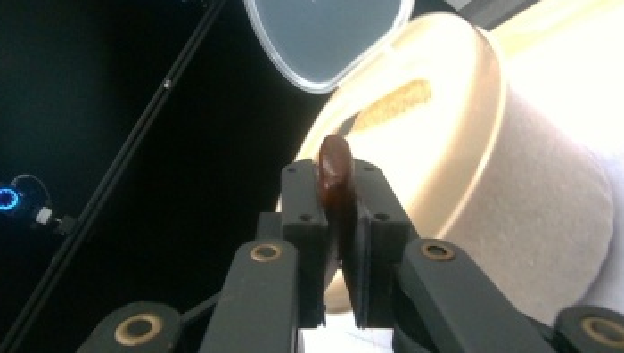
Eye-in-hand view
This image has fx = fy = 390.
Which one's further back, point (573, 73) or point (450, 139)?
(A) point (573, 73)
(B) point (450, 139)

A

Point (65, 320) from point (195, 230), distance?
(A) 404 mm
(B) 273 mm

A

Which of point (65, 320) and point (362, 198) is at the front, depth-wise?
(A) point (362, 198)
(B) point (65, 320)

A

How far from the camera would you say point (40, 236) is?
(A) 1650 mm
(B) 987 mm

B

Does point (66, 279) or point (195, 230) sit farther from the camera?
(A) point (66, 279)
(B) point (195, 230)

B

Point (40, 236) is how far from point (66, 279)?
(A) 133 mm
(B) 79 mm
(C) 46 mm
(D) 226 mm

A

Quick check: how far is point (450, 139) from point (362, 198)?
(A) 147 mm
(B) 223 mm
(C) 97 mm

C

